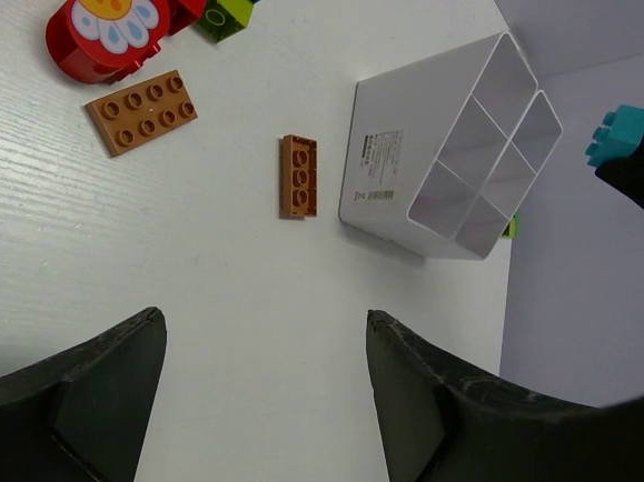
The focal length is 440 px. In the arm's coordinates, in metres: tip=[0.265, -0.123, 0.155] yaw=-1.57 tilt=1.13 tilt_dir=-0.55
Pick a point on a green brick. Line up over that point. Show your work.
Green brick: pixel (227, 17)
Spot straight below the gripper: (85, 299)
Offset right in the image ≈ 0.076 m
Offset up in the image ≈ 0.179 m
Image right, in the arm's axes = (cos(yaw), sin(yaw)) = (cos(-1.57), sin(-1.57)) = (0.001, -1.000)
Image up, in the arm's axes = (-sin(yaw), cos(yaw)) = (1.000, 0.001)
Move = offset right × image right + offset up × image up = 0.076 × (0.001, -1.000) + 0.179 × (1.000, 0.001) = (0.179, -0.076) m
Goal = tip + move = (0.265, -0.123) + (0.179, -0.076) = (0.444, -0.199) m
Length of the move = √(0.179² + (-0.076)²) = 0.194 m
Lined up before moving (within 0.02 m)? 0.194 ≥ 0.02, so no
